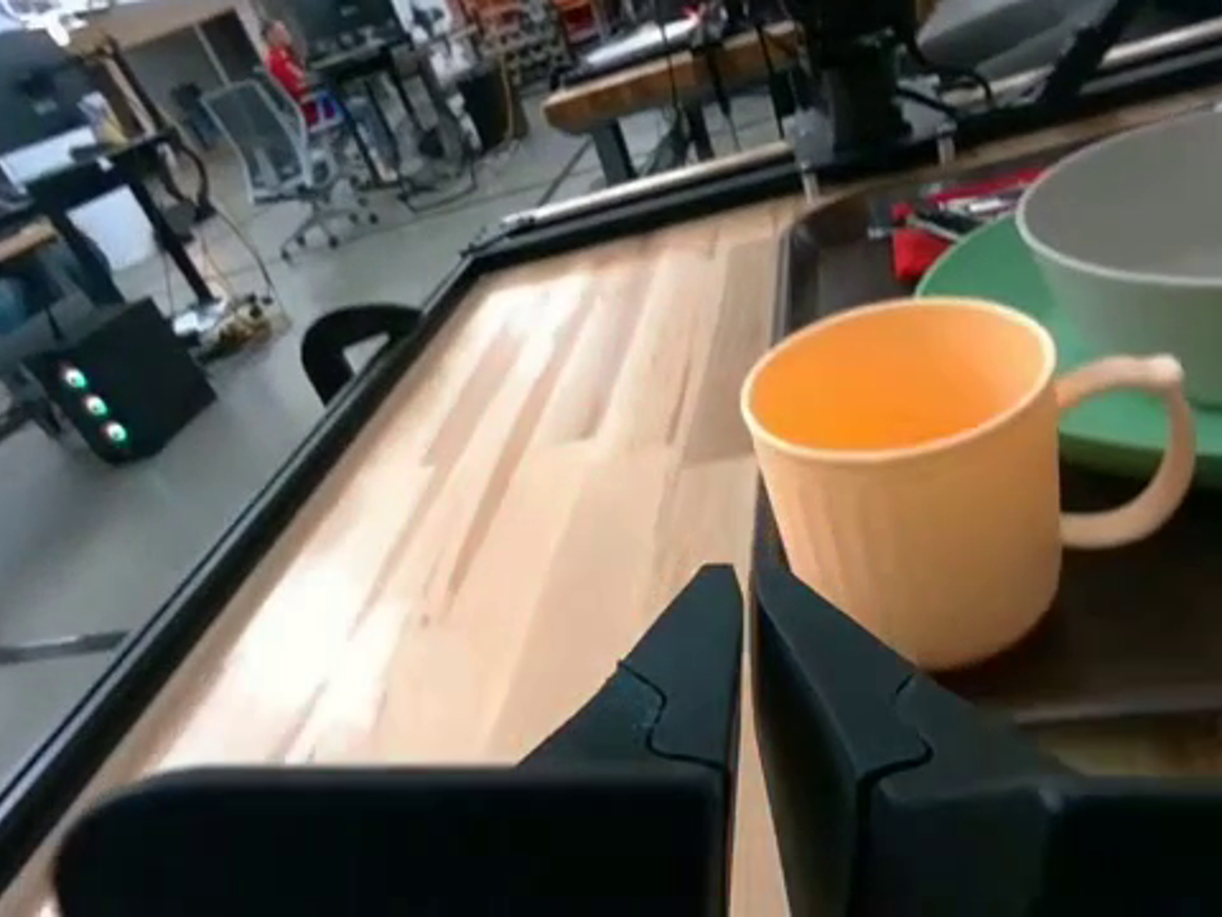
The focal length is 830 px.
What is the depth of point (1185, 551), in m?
0.263
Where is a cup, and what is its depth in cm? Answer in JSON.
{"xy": [907, 398], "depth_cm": 27.2}
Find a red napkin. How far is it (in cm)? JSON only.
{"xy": [917, 245], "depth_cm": 49.5}
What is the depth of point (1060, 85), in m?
0.623
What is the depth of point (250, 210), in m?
5.021
